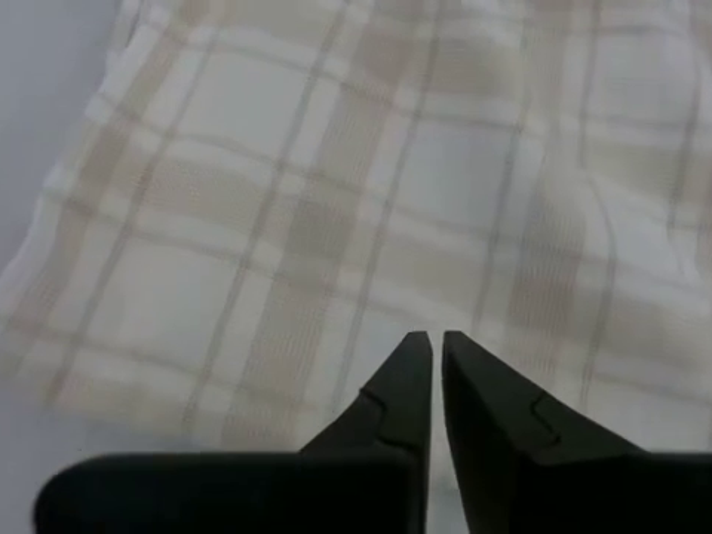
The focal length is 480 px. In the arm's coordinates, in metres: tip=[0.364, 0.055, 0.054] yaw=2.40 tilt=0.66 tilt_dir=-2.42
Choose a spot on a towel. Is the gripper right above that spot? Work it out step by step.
Towel: at (435, 178)
Where the gripper would land: (414, 371)
Offset right in the image: about 0.008 m
Offset up in the image: about 0.068 m
Image right, in the arm's axes = (cos(yaw), sin(yaw)) = (cos(2.40), sin(2.40)) = (-0.737, 0.675)
Image up, in the arm's axes = (-sin(yaw), cos(yaw)) = (-0.675, -0.737)
Move = offset right * image right + offset up * image up = 0.008 * (-0.737, 0.675) + 0.068 * (-0.675, -0.737) = (-0.052, -0.045) m
New position = tip + move = (0.364, 0.055) + (-0.052, -0.045) = (0.312, 0.010) m
Length of the move = sqrt((-0.052)^2 + (-0.045)^2) = 0.069 m
Lined up (within 0.02 m)? 0.069 >= 0.02, so no
